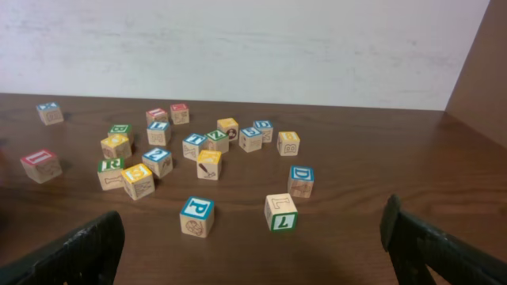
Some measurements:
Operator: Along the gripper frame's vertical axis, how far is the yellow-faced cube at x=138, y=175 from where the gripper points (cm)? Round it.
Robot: Down by 10 centimetres
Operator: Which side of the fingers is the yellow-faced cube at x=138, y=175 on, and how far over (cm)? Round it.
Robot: Left by 14 centimetres
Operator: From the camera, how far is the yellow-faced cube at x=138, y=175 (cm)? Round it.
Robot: Roughly 32 centimetres
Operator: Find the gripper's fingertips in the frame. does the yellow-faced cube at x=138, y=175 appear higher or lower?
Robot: Higher
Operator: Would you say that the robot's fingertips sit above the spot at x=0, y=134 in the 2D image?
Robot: No
